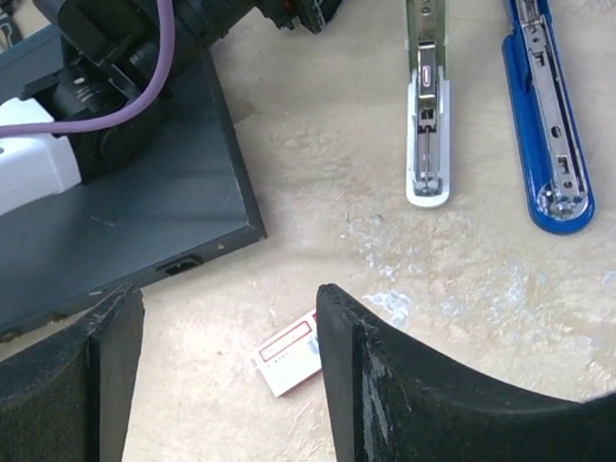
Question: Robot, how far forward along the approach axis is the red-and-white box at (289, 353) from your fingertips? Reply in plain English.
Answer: Around 0.09 m forward.

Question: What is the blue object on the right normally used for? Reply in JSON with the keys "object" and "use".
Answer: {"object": "stapler", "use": "fastening sheets of paper together with staples"}

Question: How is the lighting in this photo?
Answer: Bright and fairly even

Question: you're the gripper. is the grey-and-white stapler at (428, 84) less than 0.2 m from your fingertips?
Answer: no

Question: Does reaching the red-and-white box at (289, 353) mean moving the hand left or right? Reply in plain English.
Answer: For the red-and-white box at (289, 353), it's right.

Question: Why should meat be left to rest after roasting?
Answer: Resting lets the juices settle, so less of them run out when the meat is cut.

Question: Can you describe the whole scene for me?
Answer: Two dark gripper fingers reach in from the bottom over a worn, beige surface. A few small items lie on the surface, some of them near the top right. On the left is a flat dark panel with black machinery, a white part and a purple cable.

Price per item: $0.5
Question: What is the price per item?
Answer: The price per item is $0.5.

